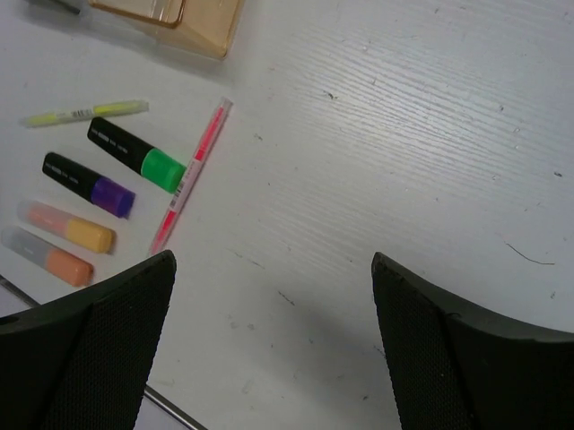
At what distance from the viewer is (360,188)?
0.809 ft

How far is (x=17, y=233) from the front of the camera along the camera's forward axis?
36.1cm

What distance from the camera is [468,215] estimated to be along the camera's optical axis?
225mm

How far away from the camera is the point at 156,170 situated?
0.284 metres

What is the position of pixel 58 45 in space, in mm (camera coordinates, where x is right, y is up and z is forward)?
(-218, 167, 331)

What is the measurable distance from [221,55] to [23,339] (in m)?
0.258

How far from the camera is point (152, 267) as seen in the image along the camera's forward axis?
126 mm

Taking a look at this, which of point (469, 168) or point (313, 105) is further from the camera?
point (313, 105)

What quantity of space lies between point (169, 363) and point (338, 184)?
217 millimetres

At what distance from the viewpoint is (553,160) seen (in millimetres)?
208

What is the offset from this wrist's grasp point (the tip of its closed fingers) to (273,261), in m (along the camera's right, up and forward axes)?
(-0.004, -0.015, 0.122)

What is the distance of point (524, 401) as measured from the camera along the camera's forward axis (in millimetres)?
57

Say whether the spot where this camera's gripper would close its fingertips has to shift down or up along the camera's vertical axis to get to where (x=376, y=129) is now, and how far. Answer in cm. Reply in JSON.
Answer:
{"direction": "up", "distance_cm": 7.9}

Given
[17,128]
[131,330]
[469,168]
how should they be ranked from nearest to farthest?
[131,330]
[469,168]
[17,128]

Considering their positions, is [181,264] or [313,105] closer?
[313,105]

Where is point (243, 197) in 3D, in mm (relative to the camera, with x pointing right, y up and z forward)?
(-34, 18, 277)

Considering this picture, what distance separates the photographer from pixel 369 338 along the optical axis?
9.88 inches

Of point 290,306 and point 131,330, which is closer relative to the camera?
point 131,330

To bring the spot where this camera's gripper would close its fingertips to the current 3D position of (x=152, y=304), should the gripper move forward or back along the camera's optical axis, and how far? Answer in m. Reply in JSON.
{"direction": "back", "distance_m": 0.026}

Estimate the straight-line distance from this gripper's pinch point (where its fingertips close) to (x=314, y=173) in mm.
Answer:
122

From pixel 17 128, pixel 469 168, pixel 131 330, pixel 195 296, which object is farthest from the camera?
pixel 17 128

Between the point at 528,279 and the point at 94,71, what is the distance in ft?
1.260

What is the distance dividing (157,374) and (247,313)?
11.5cm

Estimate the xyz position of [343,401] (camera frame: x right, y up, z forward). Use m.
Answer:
(0.042, -0.136, 0.261)

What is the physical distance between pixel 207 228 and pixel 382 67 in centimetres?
17.9

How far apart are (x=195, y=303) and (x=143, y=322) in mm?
187

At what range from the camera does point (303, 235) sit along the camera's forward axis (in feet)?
0.862
